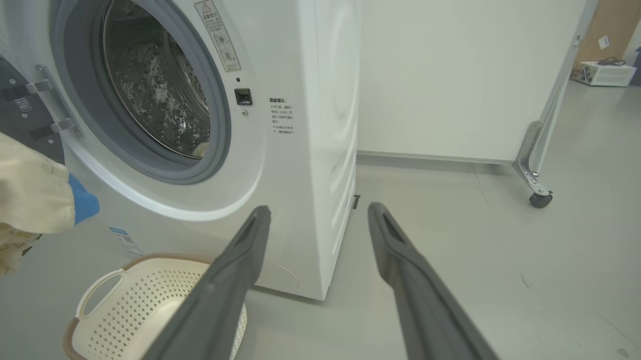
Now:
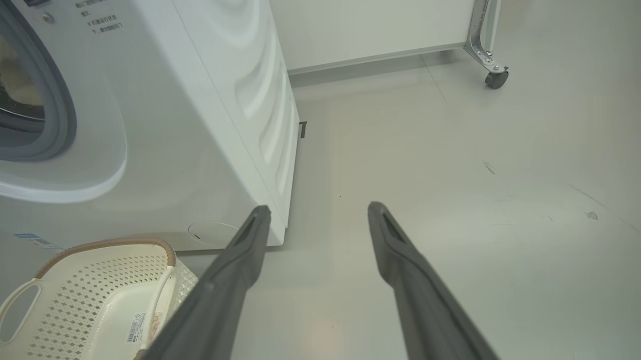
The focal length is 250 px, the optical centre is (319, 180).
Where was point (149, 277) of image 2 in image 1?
hidden
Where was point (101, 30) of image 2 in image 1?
[279, 131]
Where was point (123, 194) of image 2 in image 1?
[222, 223]
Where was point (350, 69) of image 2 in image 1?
[404, 159]
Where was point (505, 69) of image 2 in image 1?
[549, 193]
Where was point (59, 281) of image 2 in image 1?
[136, 277]
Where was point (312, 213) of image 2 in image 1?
[351, 280]
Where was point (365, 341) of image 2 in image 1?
out of view
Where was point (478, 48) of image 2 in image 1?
[526, 168]
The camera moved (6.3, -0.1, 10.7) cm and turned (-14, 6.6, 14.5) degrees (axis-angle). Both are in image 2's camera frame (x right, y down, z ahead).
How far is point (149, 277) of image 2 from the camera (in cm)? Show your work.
Match in image 1: hidden, so can't triangulate
Depth by eye ≈ 50.0 cm
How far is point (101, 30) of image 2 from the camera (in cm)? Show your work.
Match in image 1: (279, 131)
Lens distortion: too large to triangulate
Depth by eye ≈ 19.3 cm
